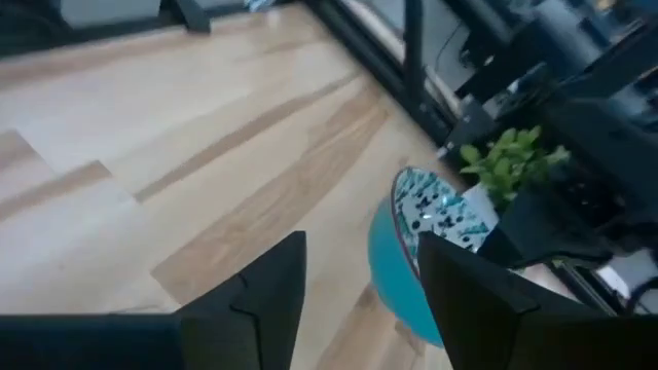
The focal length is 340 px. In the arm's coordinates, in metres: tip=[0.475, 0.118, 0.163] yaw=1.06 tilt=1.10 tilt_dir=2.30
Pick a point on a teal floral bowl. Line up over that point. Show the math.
Teal floral bowl: pixel (424, 207)
Spot straight below the gripper: (209, 344)
Offset right in the picture: about 0.108 m
Offset up in the picture: about 0.087 m
Picture right, in the arm's axes = (cos(yaw), sin(yaw)) = (cos(1.06), sin(1.06)) = (0.489, 0.872)
Picture up, in the arm's axes = (-sin(yaw), cos(yaw)) = (-0.872, 0.489)
Move = offset right * picture right + offset up * picture up = 0.108 * (0.489, 0.872) + 0.087 * (-0.872, 0.489) = (-0.023, 0.137) m
Target = tip + move = (0.475, 0.118) + (-0.023, 0.137) = (0.452, 0.255) m
Distance to move = sqrt((-0.023)^2 + 0.137^2) = 0.139 m
Already lined up (within 0.02 m)? 0.139 >= 0.02, so no
